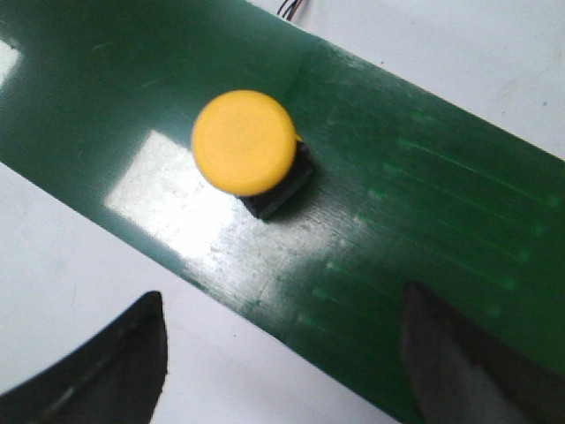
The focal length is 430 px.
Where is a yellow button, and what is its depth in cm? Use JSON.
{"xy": [244, 132], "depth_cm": 14.9}
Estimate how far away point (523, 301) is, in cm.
20.0
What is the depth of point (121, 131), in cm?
23.3
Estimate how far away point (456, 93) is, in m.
0.280
